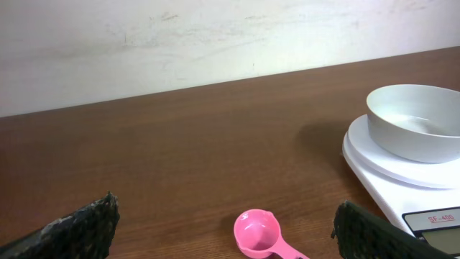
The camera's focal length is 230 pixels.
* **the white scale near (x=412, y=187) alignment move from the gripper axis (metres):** right: 0.198; down: 0.093
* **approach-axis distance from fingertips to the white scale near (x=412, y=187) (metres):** 0.126
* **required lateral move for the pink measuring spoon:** right
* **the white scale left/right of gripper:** right
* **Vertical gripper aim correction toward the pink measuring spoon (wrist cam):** down
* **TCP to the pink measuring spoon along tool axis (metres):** 0.095
